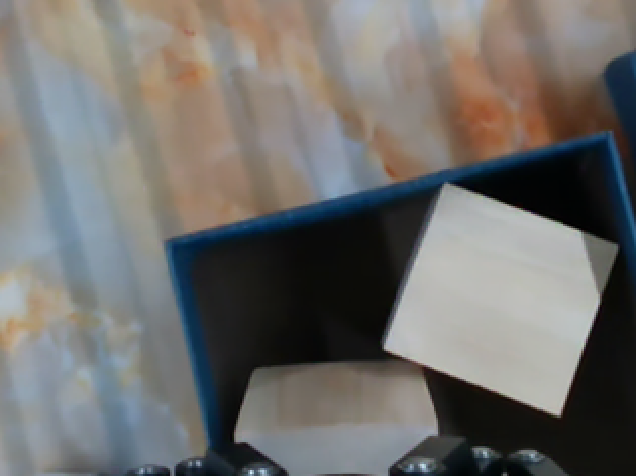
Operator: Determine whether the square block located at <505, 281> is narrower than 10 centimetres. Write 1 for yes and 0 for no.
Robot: 1
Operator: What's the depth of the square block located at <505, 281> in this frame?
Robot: That's 29.5 centimetres.
